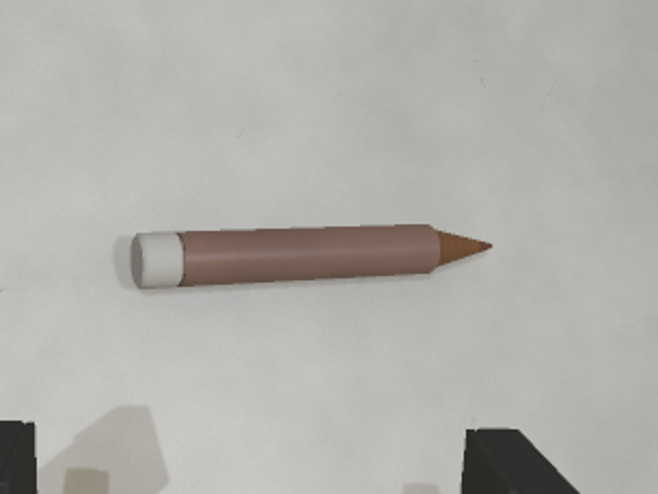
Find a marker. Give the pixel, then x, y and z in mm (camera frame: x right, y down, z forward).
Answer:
(292, 255), at (-11, 2, 249)

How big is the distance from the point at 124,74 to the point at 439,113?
0.371 ft

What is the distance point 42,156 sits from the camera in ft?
0.782

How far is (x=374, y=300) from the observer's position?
0.906ft

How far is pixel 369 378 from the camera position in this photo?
26.8 centimetres

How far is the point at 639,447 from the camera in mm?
308

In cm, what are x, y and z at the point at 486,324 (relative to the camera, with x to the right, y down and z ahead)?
(5.1, 2.6, 29.3)

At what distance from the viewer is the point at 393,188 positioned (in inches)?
11.45

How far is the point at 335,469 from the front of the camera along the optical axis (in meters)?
0.255

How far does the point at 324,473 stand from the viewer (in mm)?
253

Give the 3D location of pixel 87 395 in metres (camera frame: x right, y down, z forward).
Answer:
(-0.066, 0.041, 0.227)

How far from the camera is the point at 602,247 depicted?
0.325m
